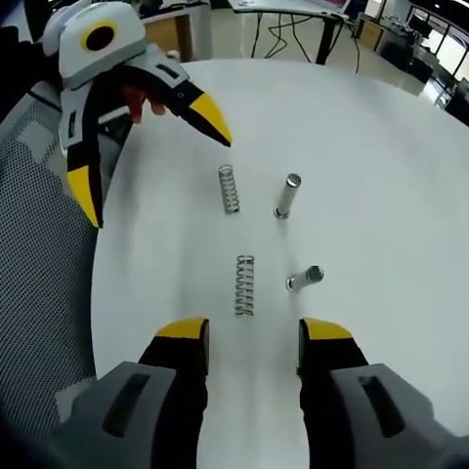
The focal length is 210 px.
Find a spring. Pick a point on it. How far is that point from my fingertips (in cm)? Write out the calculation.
Where the fingertips would meet: at (252, 326), depth ~ 12.5 cm
Spring: at (243, 290), depth ~ 17.5 cm
Ahead = object depth - fingertip depth = 17.5 - 12.5 = 5.0 cm
Right of the fingertips ~ -0.6 cm
Down from the fingertips ~ -1.1 cm
Total distance = sqrt(ahead**2 + right**2 + down**2) = sqrt(5.0**2 + (-0.6)**2 + (-1.1)**2) = 5.2 cm
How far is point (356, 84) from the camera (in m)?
0.331
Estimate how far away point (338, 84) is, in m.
0.321
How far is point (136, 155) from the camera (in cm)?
23.2
